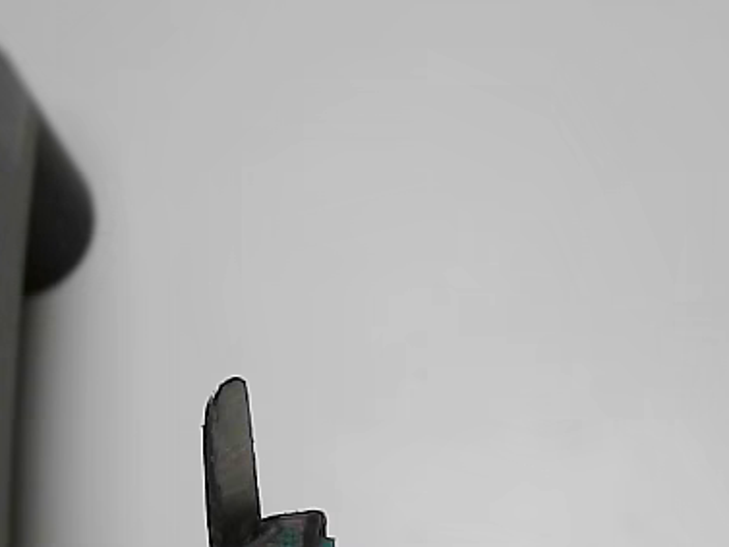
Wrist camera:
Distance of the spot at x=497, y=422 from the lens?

0.305 m

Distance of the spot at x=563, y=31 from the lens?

0.346 m

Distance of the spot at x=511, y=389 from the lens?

0.308 m

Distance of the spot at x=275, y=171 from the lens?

0.342 m

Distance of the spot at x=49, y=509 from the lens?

0.314 m

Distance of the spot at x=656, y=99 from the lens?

0.333 m

